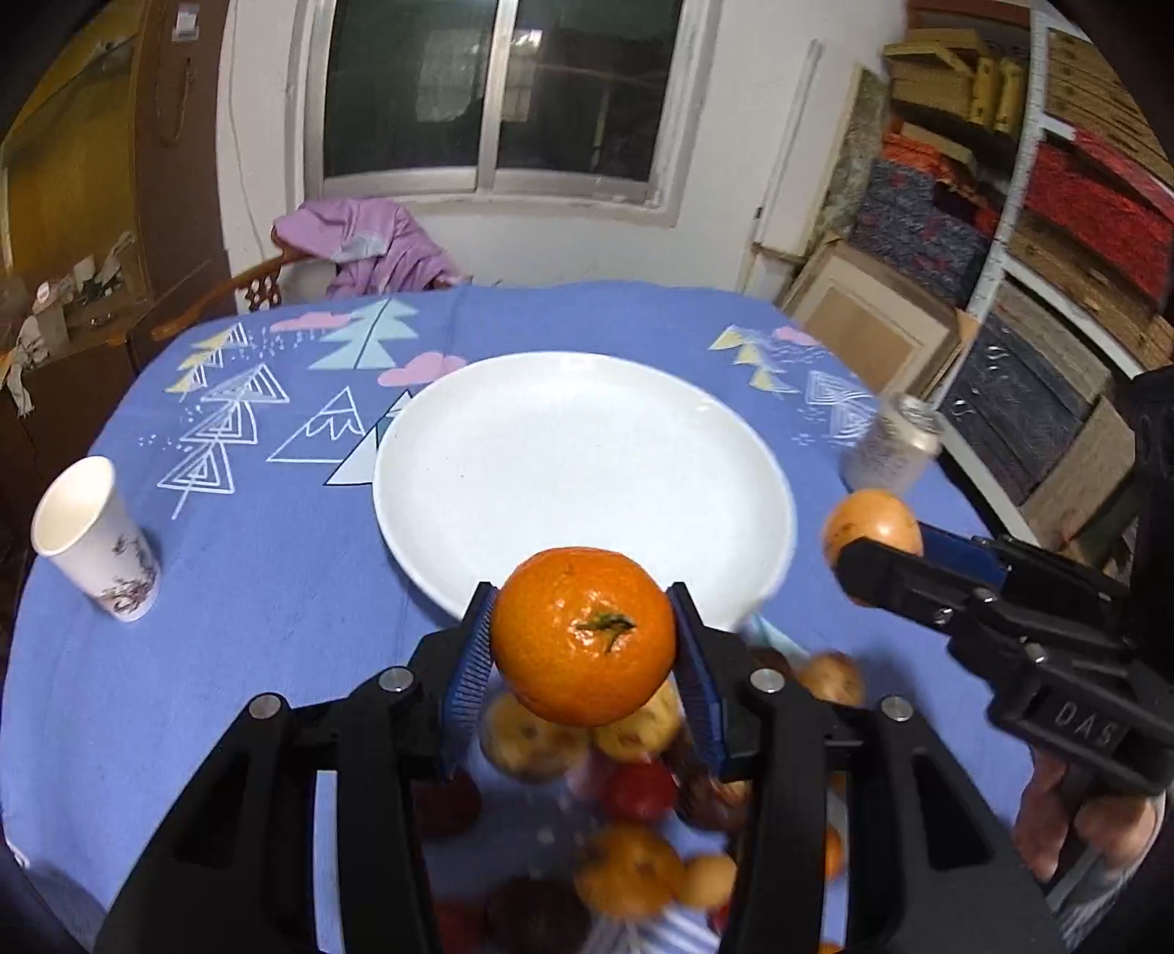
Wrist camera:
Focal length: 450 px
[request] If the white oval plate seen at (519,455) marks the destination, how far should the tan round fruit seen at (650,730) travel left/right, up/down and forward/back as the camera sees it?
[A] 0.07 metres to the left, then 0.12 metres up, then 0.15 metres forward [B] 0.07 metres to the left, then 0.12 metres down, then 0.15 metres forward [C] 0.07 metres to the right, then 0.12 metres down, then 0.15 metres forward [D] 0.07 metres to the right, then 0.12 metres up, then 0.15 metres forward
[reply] [A] 0.07 metres to the left, then 0.12 metres up, then 0.15 metres forward
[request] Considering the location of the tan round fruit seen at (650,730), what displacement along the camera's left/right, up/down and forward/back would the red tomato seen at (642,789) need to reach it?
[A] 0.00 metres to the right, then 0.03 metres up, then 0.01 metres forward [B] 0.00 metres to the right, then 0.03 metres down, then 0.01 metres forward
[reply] [A] 0.00 metres to the right, then 0.03 metres up, then 0.01 metres forward
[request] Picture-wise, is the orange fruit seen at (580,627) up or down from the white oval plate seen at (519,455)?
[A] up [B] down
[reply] [B] down
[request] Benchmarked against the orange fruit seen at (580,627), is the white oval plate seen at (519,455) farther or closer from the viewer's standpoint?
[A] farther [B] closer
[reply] [A] farther
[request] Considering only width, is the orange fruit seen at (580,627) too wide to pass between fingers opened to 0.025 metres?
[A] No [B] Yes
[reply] [B] Yes
